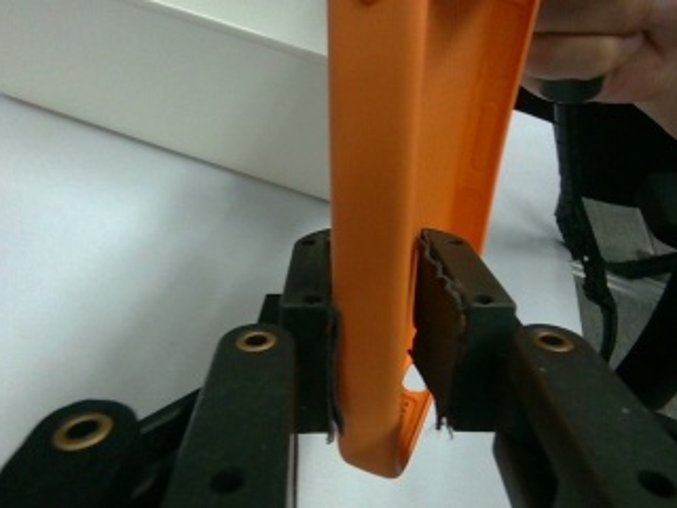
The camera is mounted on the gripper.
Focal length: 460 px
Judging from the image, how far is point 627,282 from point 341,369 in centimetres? about 139.5 centimetres
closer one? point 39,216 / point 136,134 point 39,216
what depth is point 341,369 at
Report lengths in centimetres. about 8.3 centimetres
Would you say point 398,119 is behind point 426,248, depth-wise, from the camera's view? no
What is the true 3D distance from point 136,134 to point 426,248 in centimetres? about 25.5 centimetres
